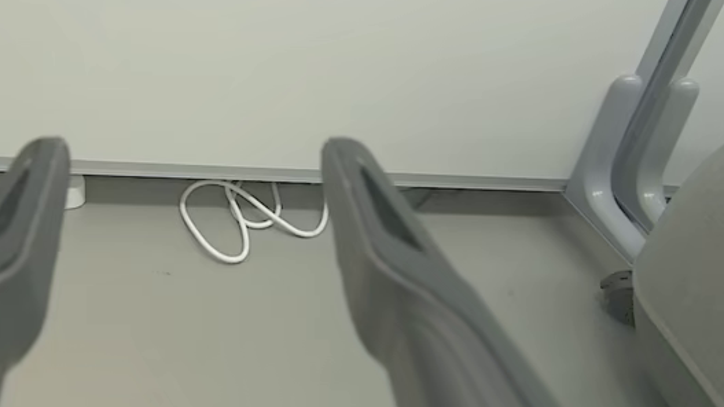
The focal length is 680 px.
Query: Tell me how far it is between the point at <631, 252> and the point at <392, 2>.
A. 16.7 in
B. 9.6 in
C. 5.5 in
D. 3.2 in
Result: A
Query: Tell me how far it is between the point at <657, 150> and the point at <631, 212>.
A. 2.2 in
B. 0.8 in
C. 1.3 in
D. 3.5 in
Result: D
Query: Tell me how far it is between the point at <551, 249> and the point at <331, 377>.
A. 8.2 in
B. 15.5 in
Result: B
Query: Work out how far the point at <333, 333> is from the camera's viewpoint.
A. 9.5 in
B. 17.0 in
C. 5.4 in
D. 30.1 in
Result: D
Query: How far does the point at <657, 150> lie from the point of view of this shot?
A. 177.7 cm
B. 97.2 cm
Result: B
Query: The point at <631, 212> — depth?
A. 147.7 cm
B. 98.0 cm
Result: B
